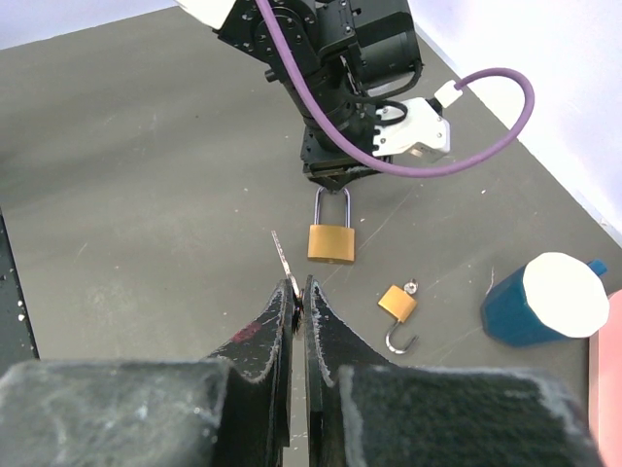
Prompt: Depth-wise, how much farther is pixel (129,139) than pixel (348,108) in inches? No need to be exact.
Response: 7 inches

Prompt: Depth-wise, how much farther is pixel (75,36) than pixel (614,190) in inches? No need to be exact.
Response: 3 inches

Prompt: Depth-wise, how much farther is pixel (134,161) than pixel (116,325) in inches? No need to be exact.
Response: 4 inches

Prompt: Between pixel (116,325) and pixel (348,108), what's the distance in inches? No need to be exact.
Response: 13 inches

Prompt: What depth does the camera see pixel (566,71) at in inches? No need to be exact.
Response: 21 inches

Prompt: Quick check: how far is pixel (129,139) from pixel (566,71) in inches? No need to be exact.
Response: 24 inches

